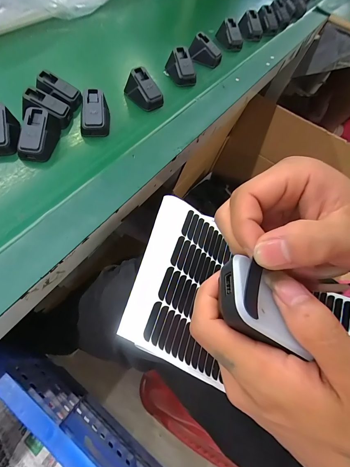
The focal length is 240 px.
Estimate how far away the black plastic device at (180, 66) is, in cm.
45.9
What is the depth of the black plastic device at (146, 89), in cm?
41.5
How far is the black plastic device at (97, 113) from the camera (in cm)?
37.3
